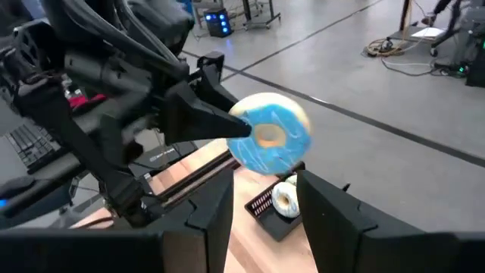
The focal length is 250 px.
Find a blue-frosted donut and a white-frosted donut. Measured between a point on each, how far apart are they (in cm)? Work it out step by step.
Blue-frosted donut: at (270, 142), depth ≈ 23.8 cm
White-frosted donut: at (286, 199), depth ≈ 58.9 cm
Difference across the image ≈ 16.0 cm
Depth difference = 58.9 − 23.8 = 35.1 cm
Total distance = √(difference across the image² + depth difference²) = √(16.0² + 35.1²) = 38.6 cm
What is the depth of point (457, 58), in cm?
224.3
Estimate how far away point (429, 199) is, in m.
1.41
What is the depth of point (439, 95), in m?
2.12
